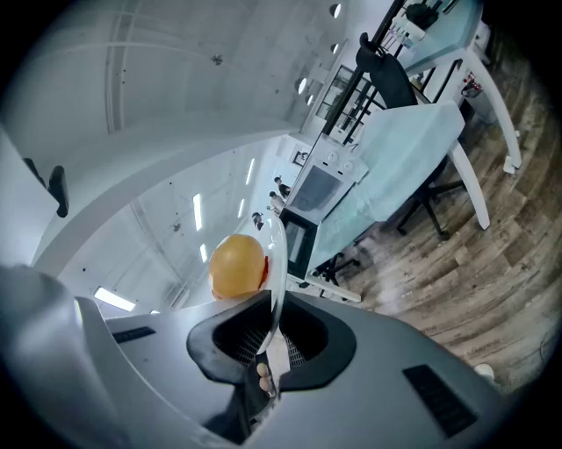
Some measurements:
[INFO] the surface at <284, 300> distance from viewpoint: 0.10 meters
[INFO] the surface at <196, 311> → the surface at <226, 288> length: 0.06 meters
[INFO] camera depth of the surface at <378, 288>: 0.55 meters
